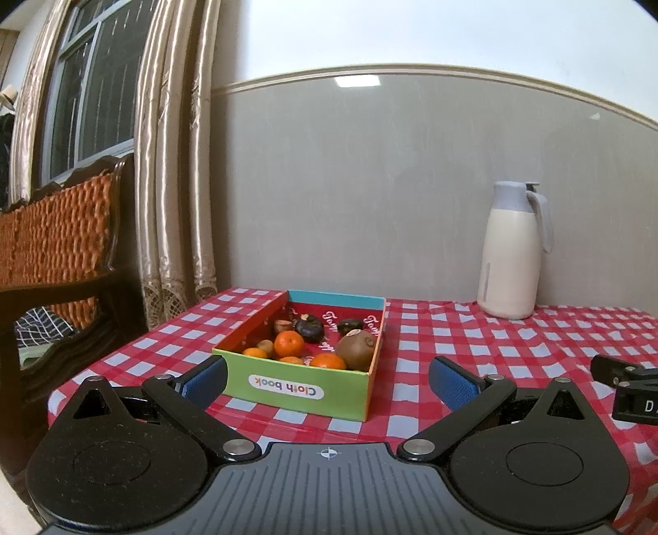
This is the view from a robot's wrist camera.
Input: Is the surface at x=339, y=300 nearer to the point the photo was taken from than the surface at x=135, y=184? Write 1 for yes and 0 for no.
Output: 1
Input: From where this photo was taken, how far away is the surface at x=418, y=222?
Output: 66.4 cm.
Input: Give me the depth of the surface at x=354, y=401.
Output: 27.6 cm.
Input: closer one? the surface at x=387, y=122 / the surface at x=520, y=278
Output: The surface at x=520, y=278.
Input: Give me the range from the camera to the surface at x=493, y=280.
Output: 53.8 cm.
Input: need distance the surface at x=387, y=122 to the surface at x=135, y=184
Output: 65.9 cm.
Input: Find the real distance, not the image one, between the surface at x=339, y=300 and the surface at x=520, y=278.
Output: 34.8 cm.
